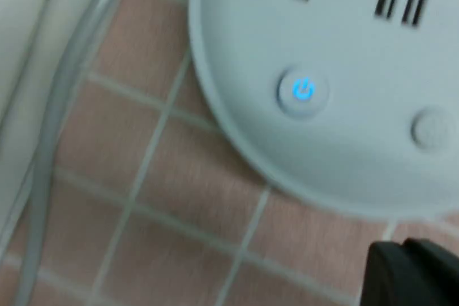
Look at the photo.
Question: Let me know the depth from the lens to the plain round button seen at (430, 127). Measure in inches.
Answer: 6.5 in

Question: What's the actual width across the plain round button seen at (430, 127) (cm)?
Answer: 1.4 cm

